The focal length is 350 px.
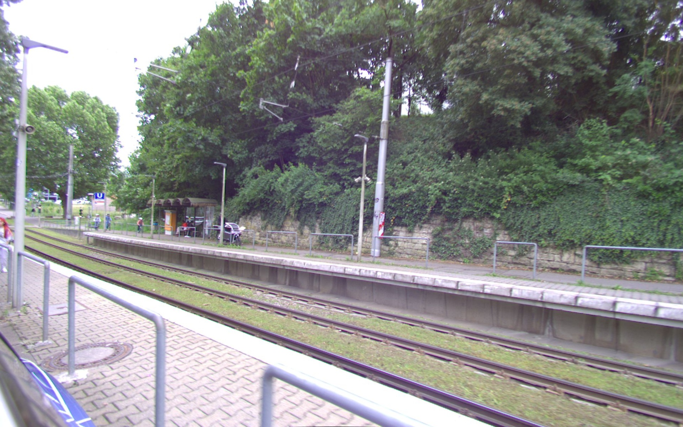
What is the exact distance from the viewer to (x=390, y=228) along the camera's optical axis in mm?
14101

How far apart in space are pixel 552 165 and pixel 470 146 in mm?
3687

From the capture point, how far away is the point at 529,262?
35.4 feet

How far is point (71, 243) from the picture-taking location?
31.9m

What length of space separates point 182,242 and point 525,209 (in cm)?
1986

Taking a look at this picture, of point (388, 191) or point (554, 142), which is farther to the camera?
point (388, 191)

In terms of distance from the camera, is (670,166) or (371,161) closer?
(670,166)

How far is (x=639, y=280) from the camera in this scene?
9.03 m

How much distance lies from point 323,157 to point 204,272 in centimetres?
826

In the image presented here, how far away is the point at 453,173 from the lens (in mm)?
13074

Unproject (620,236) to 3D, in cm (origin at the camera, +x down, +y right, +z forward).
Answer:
(62, 742, 925)

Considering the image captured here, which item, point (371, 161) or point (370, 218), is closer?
point (370, 218)

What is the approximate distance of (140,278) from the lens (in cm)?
1544

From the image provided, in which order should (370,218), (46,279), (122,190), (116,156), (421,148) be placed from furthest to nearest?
(116,156) > (122,190) > (421,148) > (370,218) > (46,279)

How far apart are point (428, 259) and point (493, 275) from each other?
3.46 m

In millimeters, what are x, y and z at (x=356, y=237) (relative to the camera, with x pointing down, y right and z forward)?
(1052, 861, 15228)

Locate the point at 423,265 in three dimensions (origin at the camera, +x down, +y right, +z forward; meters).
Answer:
(1.74, 2.91, 11.91)

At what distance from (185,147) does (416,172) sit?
46.0 ft

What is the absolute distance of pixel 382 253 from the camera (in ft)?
46.9

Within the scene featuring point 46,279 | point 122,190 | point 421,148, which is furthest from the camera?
point 122,190

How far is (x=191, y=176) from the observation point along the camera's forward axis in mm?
25300

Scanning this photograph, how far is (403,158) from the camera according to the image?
1491 cm

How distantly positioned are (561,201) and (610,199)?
1.14 metres
